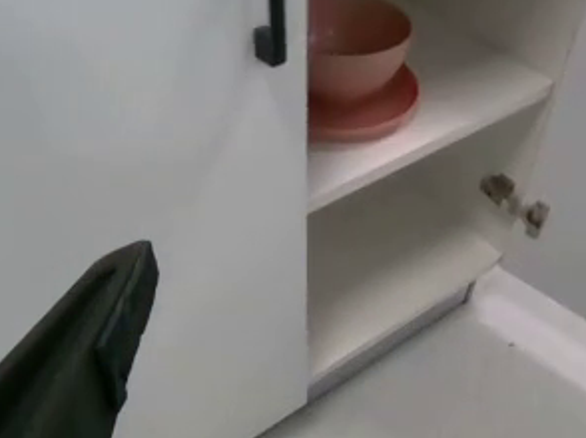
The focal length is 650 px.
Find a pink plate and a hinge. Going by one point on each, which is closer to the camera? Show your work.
Pink plate: at (361, 120), depth ≈ 65.7 cm
Hinge: at (495, 184), depth ≈ 89.6 cm
Depths: 65.7 < 89.6
Closer to the camera: pink plate
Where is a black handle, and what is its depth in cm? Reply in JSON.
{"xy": [270, 34], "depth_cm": 40.5}
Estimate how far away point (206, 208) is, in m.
0.477
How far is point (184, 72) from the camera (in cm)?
39.7
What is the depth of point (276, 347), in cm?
65.8
